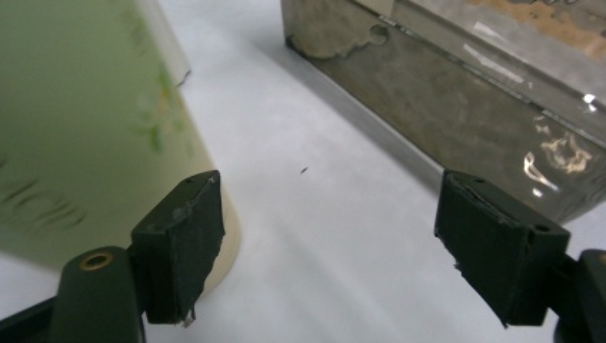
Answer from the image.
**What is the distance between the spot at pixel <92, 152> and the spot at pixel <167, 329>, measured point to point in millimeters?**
132 mm

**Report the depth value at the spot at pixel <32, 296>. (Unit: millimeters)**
179 mm

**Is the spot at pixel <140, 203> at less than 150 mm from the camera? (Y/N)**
Y

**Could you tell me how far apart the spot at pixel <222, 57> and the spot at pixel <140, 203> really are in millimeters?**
226 mm

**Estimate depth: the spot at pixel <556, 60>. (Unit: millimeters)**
253 mm

